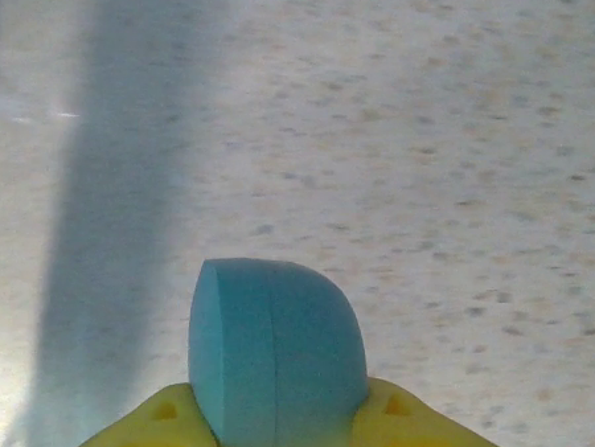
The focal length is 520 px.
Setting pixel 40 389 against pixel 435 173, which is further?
pixel 40 389

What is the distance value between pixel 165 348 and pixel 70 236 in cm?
13.0

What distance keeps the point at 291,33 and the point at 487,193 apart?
0.356 ft

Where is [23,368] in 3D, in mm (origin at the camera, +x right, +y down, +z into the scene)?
(-224, 118, 410)

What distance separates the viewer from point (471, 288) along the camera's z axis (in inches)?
6.53

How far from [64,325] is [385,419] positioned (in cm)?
33.8

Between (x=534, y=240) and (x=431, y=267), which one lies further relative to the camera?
(x=431, y=267)

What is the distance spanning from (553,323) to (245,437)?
0.364ft

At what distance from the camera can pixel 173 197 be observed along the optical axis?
10.76 inches

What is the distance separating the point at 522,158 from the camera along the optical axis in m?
0.16

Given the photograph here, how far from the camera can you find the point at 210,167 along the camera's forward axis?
252mm

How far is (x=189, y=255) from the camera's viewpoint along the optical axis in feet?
0.86

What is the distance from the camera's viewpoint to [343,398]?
8.1cm

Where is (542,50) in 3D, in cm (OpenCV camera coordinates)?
(7.1, -5.0, 15.3)

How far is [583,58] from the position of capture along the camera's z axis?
5.73 inches

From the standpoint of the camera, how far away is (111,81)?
1.045 feet

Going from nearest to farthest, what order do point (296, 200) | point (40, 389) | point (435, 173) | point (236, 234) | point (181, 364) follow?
point (435, 173) → point (296, 200) → point (236, 234) → point (181, 364) → point (40, 389)

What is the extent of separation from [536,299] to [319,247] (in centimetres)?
8.3

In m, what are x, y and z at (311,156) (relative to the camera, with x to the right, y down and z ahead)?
(0.005, -0.027, 0.210)

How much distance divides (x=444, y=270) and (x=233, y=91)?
13.1 centimetres

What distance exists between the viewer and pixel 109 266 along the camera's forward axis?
0.32m

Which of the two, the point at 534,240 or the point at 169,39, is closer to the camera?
the point at 534,240

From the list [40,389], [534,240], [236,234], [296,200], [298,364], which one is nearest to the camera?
[298,364]
